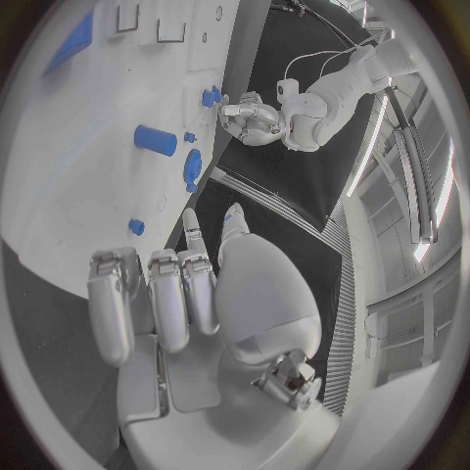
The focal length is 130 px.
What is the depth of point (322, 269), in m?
0.96
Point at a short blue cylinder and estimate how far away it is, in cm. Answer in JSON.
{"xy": [157, 141], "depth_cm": 9.0}
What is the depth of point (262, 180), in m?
1.10
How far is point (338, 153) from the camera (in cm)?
71.8
